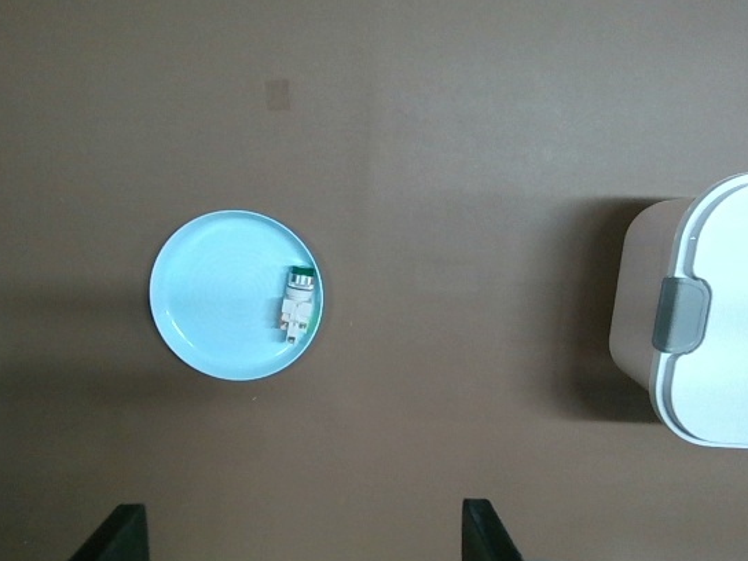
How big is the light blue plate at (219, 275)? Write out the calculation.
Physical size: about 18.5 cm
Opposite edges: (150, 295), (322, 295)
Apparent size = 322 - 150 = 172 px
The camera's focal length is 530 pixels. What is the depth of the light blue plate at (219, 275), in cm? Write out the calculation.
Distance = focal length * physical size / apparent size = 530 * 18.5 / 172 = 57.0 cm
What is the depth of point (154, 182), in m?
0.56
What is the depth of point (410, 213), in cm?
57.2
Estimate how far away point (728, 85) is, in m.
0.55
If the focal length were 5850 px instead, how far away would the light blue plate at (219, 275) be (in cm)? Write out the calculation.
Distance = focal length * physical size / apparent size = 5850 * 18.5 / 172 = 629.2 cm
